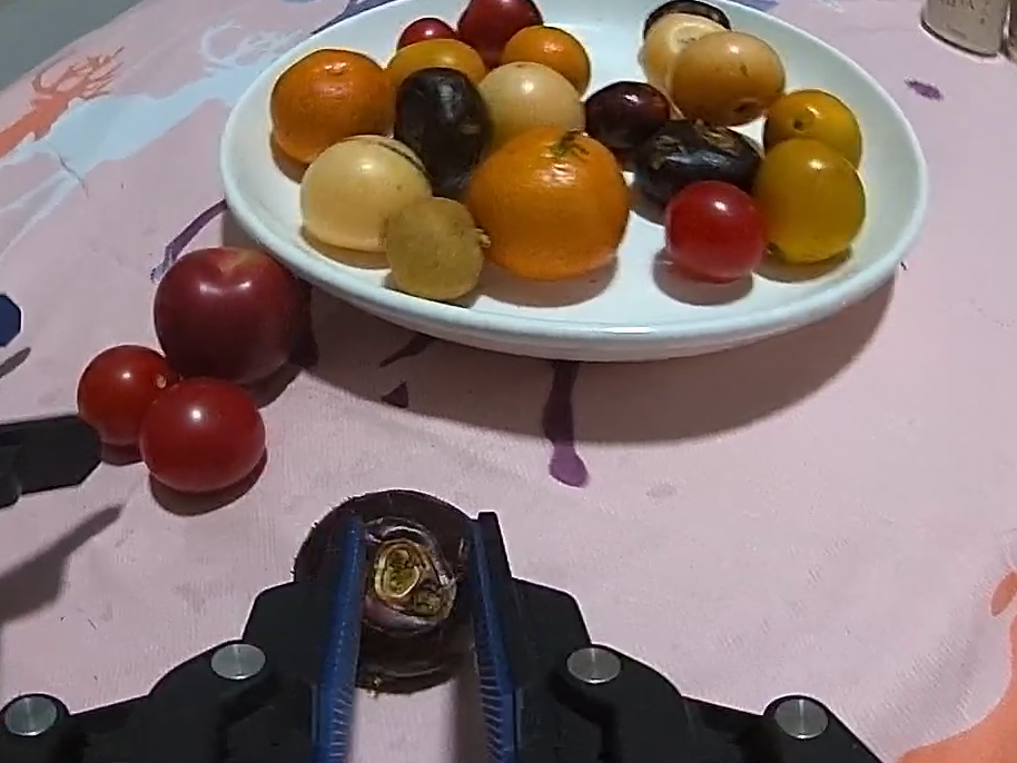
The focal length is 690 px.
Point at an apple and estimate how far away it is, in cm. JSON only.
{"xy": [231, 313], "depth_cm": 17.1}
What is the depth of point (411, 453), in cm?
17.1
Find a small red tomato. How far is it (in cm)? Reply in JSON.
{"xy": [200, 428], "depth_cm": 15.6}
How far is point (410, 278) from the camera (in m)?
0.18
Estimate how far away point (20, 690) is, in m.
0.13
